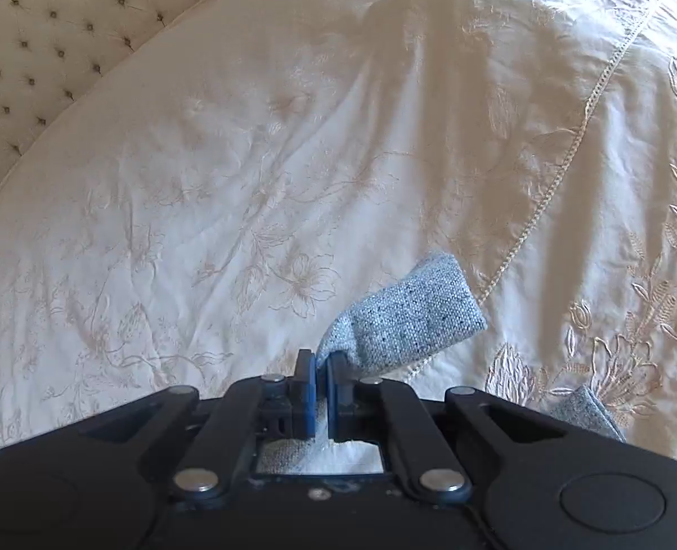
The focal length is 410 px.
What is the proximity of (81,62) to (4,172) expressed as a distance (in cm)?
59.3

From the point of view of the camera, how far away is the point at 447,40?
0.42 metres

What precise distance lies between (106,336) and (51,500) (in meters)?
0.56

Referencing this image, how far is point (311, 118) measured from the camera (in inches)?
22.80

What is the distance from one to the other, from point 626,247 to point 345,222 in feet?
0.94

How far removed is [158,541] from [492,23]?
478 mm

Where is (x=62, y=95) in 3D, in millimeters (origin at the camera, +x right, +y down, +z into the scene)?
(-1150, -743, 1330)

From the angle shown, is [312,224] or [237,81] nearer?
[312,224]

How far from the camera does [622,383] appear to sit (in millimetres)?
238

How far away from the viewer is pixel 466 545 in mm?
44

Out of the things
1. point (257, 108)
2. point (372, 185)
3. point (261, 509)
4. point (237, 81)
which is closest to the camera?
point (261, 509)

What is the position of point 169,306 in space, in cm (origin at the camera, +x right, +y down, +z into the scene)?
(-21.6, 4.1, 49.8)

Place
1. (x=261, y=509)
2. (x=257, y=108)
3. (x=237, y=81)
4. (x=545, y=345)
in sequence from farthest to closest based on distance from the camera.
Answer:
(x=237, y=81)
(x=257, y=108)
(x=545, y=345)
(x=261, y=509)

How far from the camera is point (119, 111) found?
3.438ft

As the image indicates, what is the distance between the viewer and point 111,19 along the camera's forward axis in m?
1.27

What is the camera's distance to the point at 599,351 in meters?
0.25

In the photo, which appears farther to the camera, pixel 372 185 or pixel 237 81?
pixel 237 81

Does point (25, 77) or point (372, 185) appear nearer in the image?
point (372, 185)

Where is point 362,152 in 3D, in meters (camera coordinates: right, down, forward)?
(0.030, -0.149, 0.492)

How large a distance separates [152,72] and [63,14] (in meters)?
0.66

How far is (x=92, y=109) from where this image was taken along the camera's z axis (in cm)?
117.9

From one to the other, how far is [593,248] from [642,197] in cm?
5.8

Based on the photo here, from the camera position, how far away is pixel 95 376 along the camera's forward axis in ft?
1.58
